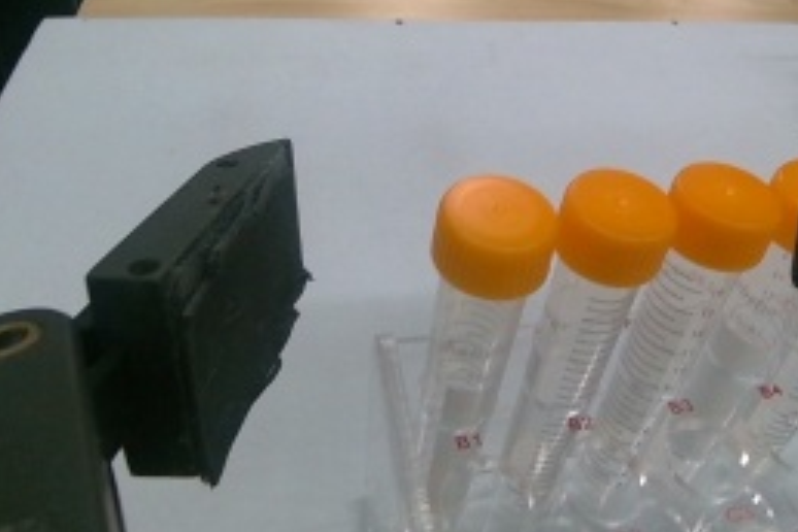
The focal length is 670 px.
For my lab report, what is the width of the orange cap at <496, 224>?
0.8 in

